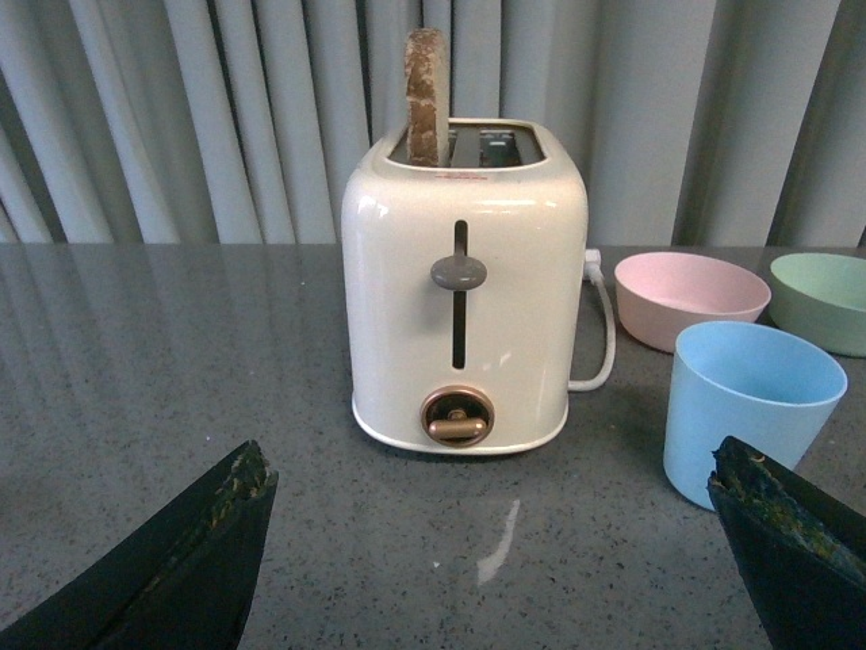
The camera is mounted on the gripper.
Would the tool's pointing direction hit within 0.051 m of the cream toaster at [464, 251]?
Yes

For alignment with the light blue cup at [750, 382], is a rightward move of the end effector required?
Yes

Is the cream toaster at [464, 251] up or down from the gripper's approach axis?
Down

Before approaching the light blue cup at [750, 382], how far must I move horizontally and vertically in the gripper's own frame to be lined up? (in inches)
6.6 in to the right and 4.1 in down

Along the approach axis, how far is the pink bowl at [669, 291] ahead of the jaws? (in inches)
~14.2 in

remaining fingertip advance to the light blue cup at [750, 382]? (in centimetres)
~16.6 cm

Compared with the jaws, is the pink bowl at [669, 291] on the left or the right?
Right

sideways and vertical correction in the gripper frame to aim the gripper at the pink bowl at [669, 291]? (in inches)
8.1 in to the right and 5.5 in down

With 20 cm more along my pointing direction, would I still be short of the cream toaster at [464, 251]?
No

